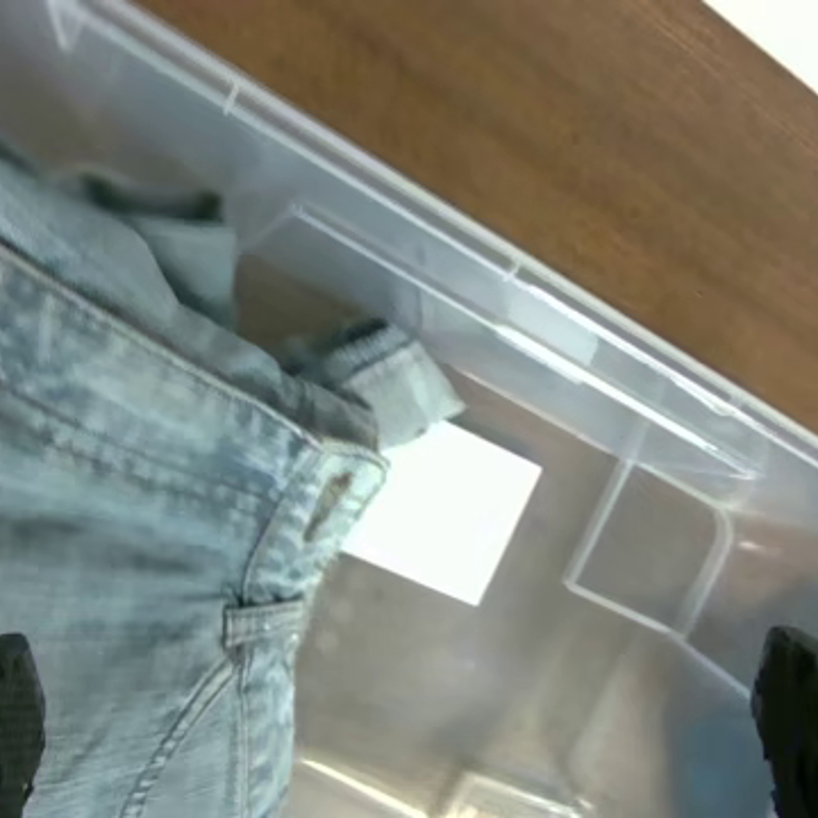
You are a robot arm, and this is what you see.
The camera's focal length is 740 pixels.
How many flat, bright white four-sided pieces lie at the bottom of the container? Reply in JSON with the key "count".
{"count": 1}

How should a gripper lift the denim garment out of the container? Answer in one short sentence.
Pinch a thick fold of the fabric firmly and lift it slowly straight up.

distance left right from fingers to the label at pixel column 437, row 512? (Unit: m) Answer in JSON. Count right as positive.
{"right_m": 0.015}

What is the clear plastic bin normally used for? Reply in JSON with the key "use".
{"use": "storing things"}

How far forward, along the gripper's axis, is the label at pixel column 437, row 512 from the tips of the jaws? (Unit: m) Answer in JSON.
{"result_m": 0.213}

